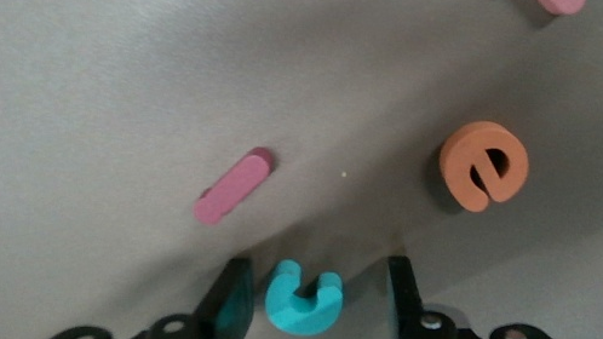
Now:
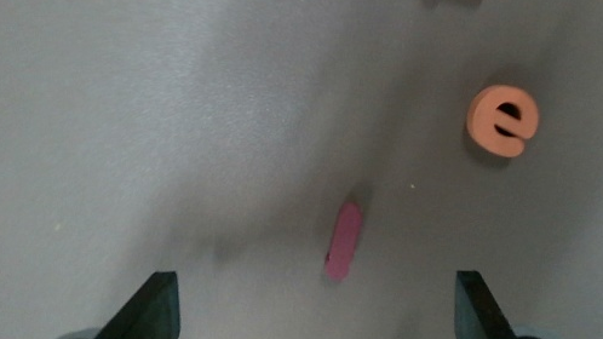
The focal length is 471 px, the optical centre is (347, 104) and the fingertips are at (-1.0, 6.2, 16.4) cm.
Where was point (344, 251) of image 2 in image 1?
[227, 198]
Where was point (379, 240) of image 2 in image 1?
[274, 208]
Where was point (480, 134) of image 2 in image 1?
[449, 166]
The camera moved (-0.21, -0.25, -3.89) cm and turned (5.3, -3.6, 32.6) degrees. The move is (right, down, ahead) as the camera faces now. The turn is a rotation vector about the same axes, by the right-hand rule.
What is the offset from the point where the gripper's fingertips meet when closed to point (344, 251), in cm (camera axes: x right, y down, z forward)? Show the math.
Same point in image 1: (227, 198)
Lens distortion: small
Without the rotation = (227, 198) rotated by (-5.3, 3.6, -32.6) degrees = (336, 284)
Parallax in y = 284 − 251 = 33 px
Pixels from centre = 284 − 104 = 180 px
Depth = (focal length × move down − pixels from centre × move ahead) ÷ parallax = (471 × (-0.25) − 180 × (-3.89)) ÷ 33 = (-117.75 − (-700.2)) ÷ 33 = 582.45 ÷ 33 = 17.7 cm
Right of the camera = (x − centre x) × depth ÷ focal length = (344 − 347) × 17.7 ÷ 471 = -0.1 cm
Down from the camera = (y − centre y) × depth ÷ focal length = (251 − 104) × 17.7 ÷ 471 = 5.5 cm
From the fingertips = (right, down, depth) − fingertips = (-0.1, 5.5, 17.7) − (-1.0, 6.2, 16.4) = (0.9, -0.7, 1.3) cm
Would the fingertips close on that exact spot? maybe
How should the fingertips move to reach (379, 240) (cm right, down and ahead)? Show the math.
Same point in image 1: (274, 208)
Lens distortion: small
Without the rotation = (274, 208) rotated by (-5.3, 3.6, -32.6) degrees = (382, 268)
Parallax in y = 268 − 240 = 28 px
Pixels from centre = 268 − 104 = 164 px
Depth = (focal length × move down − pixels from centre × move ahead) ÷ parallax = (471 × (-0.25) − 164 × (-3.89)) ÷ 28 = (-117.75 − (-637.96)) ÷ 28 = 520.21 ÷ 28 = 18.6 cm
Right of the camera = (x − centre x) × depth ÷ focal length = (379 − 347) × 18.6 ÷ 471 = 1.3 cm
Down from the camera = (y − centre y) × depth ÷ focal length = (240 − 104) × 18.6 ÷ 471 = 5.4 cm
From the fingertips = (right, down, depth) − fingertips = (1.3, 5.4, 18.6) − (-1.0, 6.2, 16.4) = (2.3, -0.8, 2.2) cm
Would the fingertips close on that exact spot? no
